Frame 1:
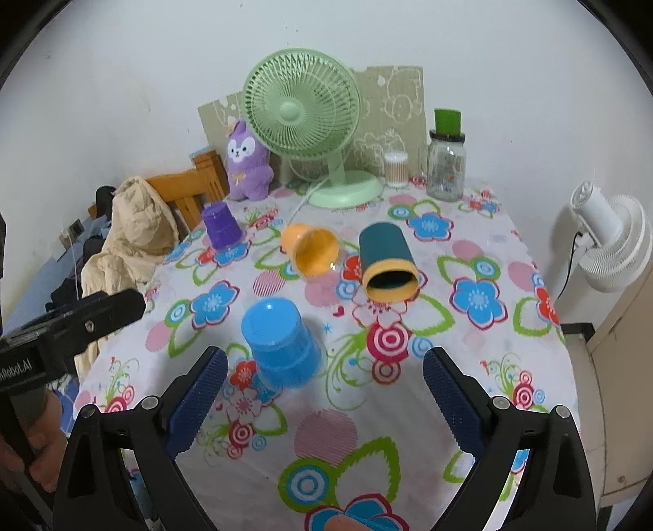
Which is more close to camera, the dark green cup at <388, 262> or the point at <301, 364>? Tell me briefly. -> The point at <301, 364> is closer to the camera.
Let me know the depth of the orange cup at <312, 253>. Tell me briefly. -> Close to 37.1 cm.
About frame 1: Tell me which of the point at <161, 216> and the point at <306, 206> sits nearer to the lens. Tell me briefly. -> The nearer one is the point at <306, 206>.
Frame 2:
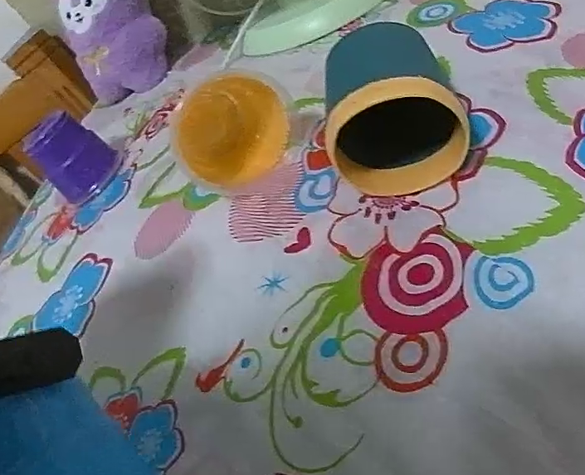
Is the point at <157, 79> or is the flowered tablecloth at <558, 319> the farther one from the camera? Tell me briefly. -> That's the point at <157, 79>.
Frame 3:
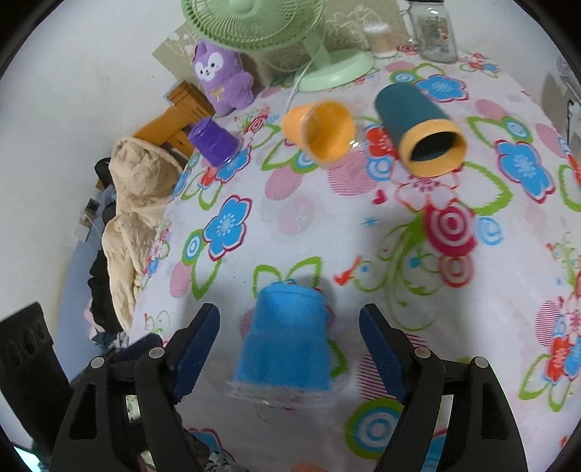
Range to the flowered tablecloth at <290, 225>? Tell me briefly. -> I'd estimate 23.4 cm.
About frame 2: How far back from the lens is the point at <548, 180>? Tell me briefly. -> Estimated at 21.3 cm.
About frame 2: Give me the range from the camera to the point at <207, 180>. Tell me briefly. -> Roughly 30.2 cm from the viewpoint.
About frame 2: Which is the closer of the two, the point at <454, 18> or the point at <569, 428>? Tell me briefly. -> The point at <569, 428>, I think.
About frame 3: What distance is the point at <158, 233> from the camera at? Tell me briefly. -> 39.6 cm.
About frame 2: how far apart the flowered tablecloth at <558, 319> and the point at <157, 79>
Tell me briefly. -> Just about 54.7 cm.
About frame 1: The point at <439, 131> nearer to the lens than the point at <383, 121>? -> yes
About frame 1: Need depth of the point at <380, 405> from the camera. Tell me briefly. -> Roughly 21.4 cm.
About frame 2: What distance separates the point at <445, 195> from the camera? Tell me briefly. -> Maybe 23.7 cm.
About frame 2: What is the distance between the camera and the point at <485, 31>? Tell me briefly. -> Close to 32.9 cm.
